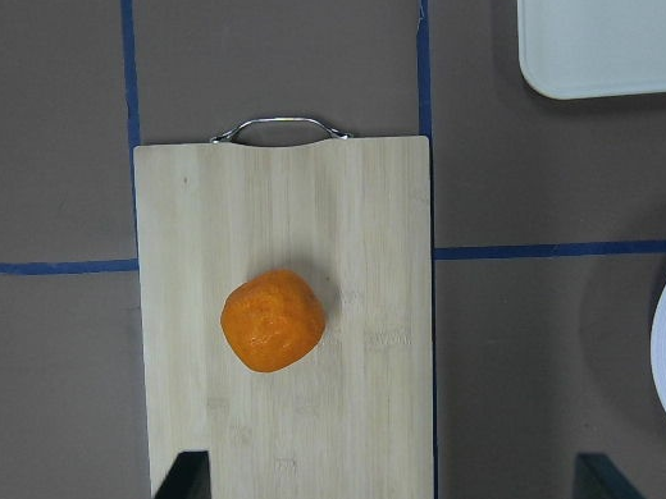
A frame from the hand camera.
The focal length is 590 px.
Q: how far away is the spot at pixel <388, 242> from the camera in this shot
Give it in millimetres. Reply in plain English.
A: The estimated depth of the spot at pixel <388, 242> from the camera is 479 millimetres.
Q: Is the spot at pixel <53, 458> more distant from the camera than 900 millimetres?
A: no
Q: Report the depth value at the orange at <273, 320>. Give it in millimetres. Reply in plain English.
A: In this image, the depth of the orange at <273, 320> is roughly 422 millimetres.
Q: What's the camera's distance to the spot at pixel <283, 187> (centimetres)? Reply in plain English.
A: In camera coordinates, the spot at pixel <283, 187> has a depth of 48.5 centimetres.
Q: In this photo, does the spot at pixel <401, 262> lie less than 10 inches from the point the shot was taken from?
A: no
